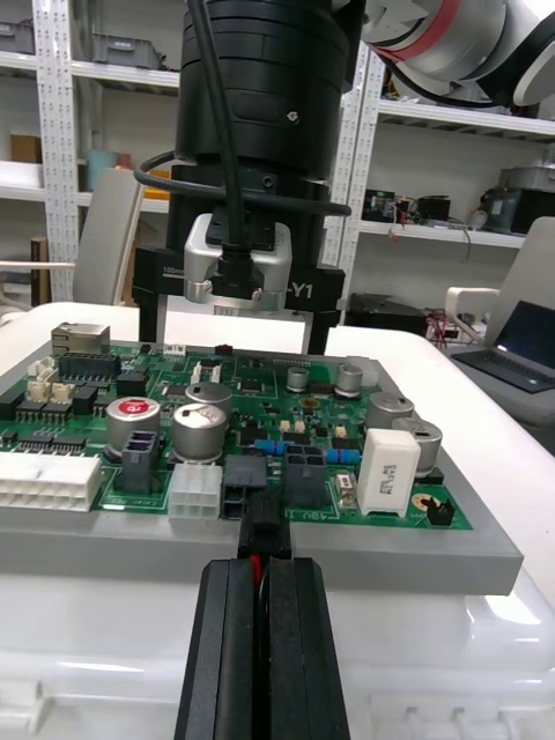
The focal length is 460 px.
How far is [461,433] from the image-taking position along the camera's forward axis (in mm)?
524

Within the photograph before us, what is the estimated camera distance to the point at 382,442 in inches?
5.23

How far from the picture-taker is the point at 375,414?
7.08 inches

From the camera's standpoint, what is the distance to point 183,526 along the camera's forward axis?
5.03 inches

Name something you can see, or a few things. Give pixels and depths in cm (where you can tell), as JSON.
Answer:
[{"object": "black socket", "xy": [248, 476], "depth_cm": 13.5}, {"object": "red wire", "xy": [254, 562]}, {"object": "wire harness", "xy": [260, 544]}]

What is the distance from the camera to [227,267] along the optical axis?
0.15 meters

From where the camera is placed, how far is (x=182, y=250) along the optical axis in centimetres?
23.8

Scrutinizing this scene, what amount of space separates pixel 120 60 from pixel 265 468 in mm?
2479

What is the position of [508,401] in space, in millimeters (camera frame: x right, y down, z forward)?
(692, 99, 1332)

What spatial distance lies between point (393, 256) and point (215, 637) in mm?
2916

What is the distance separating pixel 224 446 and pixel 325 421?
0.05 m

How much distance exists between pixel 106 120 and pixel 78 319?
2.22 meters

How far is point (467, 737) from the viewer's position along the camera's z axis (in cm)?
14.2

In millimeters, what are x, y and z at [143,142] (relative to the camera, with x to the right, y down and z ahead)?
(-730, -1272, 2536)

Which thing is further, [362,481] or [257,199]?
[257,199]

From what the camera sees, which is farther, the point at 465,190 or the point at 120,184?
the point at 465,190

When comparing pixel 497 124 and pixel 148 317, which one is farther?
pixel 497 124

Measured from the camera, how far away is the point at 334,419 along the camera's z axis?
202 millimetres
